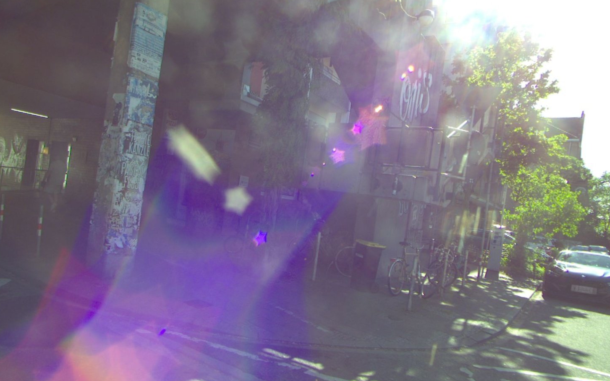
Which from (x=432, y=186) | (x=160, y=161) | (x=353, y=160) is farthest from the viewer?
(x=160, y=161)

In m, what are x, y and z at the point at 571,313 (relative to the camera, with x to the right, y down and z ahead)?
(6.09, 2.71, 9.71)

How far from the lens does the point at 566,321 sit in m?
8.70

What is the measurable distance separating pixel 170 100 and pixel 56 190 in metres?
4.42

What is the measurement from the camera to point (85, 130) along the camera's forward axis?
52.9 feet

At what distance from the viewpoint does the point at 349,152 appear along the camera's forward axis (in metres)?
8.11

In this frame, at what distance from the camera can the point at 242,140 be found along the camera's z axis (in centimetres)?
1204

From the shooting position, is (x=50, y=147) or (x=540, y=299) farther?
(x=50, y=147)

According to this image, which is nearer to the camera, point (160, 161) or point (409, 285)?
point (409, 285)

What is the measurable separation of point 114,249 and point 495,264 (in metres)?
14.1

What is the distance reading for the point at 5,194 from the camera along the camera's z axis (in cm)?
1613

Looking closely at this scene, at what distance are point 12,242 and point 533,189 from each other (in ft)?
103

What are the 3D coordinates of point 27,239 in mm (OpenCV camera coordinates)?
(-5689, 959, 8182)

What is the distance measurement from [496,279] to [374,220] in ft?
21.5

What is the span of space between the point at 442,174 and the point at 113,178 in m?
5.69

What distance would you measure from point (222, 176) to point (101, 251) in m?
6.30

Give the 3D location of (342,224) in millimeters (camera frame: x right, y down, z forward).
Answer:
(993, 866, 11045)

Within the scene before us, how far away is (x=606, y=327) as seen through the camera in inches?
336

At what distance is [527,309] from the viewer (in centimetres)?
960

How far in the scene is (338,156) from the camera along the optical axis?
8226 millimetres

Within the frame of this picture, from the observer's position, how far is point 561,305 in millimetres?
10661

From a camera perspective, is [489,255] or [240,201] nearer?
[240,201]

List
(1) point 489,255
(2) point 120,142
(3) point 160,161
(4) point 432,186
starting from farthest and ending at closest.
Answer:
(1) point 489,255 > (3) point 160,161 > (4) point 432,186 > (2) point 120,142
